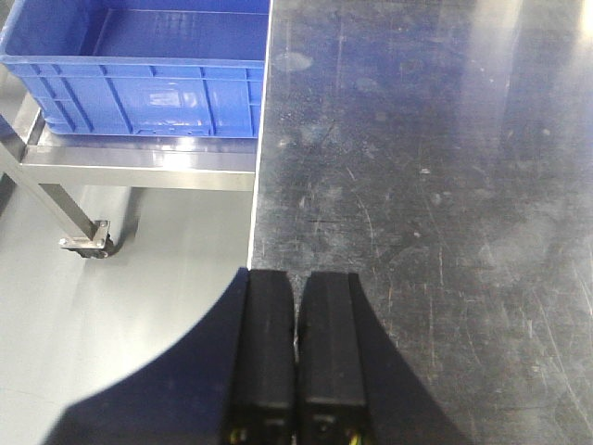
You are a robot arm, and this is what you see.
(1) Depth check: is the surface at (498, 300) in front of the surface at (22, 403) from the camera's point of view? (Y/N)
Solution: Y
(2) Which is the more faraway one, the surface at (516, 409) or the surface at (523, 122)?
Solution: surface at (523, 122)
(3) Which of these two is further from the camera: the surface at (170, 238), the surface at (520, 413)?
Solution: surface at (170, 238)
